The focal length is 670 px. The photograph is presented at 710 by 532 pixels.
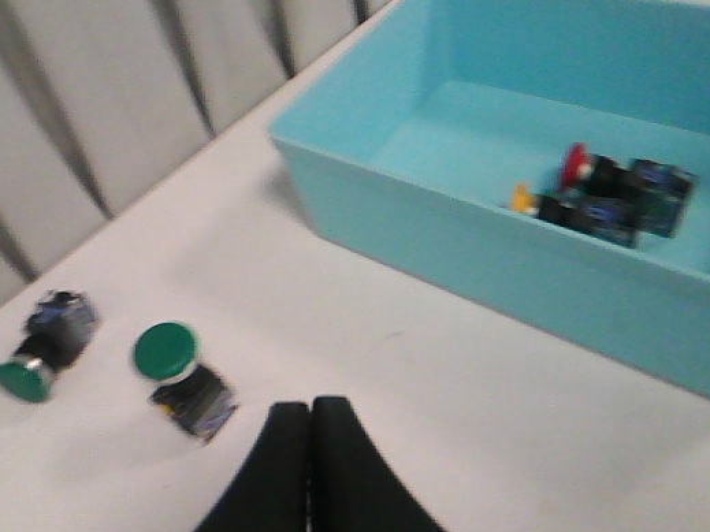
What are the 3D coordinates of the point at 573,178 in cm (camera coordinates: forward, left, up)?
(45.9, -14.8, 5.9)

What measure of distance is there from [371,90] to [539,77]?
0.153 metres

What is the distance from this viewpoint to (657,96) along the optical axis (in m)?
0.512

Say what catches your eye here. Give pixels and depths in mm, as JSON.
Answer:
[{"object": "light blue box", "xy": [342, 171], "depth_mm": 401}, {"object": "red button", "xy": [576, 163], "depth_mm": 457}, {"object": "yellow button", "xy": [520, 200], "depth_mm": 464}]

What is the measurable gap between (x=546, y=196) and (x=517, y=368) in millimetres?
126

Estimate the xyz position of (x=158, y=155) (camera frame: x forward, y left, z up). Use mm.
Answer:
(535, 159, 90)

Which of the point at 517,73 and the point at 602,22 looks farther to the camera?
the point at 517,73

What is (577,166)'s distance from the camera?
1.499ft

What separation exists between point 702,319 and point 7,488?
1.297ft

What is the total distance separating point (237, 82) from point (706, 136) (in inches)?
14.66

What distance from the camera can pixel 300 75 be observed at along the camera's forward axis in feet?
2.091

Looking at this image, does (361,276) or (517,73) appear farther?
(517,73)

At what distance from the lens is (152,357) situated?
14.22 inches

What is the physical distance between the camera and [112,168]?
50.8cm

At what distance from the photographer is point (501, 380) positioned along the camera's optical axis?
0.398 meters

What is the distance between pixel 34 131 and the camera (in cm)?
43.8

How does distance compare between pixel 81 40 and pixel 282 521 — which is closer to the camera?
pixel 282 521

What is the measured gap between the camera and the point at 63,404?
17.17 inches
